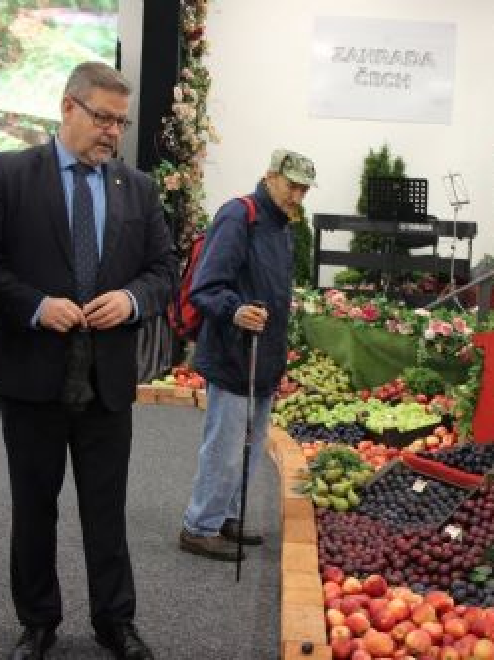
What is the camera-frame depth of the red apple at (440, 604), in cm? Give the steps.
Edge pixels: (430, 591), (448, 611)
Physical size across the line of sight ≈ 8.3 cm
Size in pixels = √((448 - 430)² + (611 - 591)²) = 27 px
Focal length ≈ 960 px
Depth = focal length × physical size / size in pixels = 960 × 8.3 / 27 = 295.1 cm
